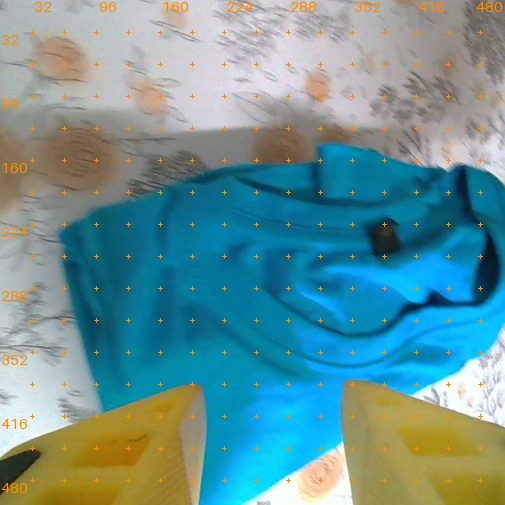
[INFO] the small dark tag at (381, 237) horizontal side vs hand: right
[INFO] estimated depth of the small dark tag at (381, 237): 0.189 m
